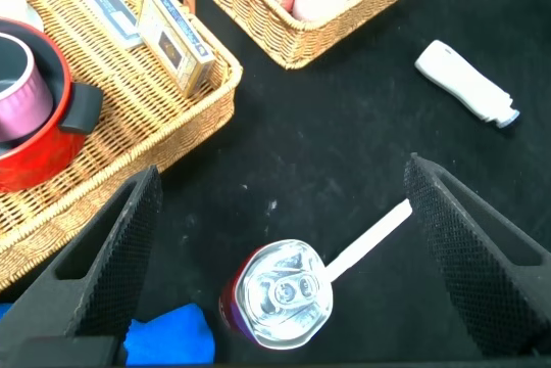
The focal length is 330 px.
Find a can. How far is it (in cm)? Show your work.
Position in the image: (277, 294)
Edges: (248, 338), (316, 252)
Apparent size = √((316 − 248)² + (338 − 252)²) = 110 px
True size ≈ 5.7 cm
Depth = focal length × true size ÷ apparent size = 330 × 5.7 ÷ 110 = 17.1 cm
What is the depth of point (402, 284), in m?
0.337
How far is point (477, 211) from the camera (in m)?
0.091
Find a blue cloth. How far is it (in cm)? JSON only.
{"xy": [172, 340], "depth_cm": 24.5}
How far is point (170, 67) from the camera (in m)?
0.350
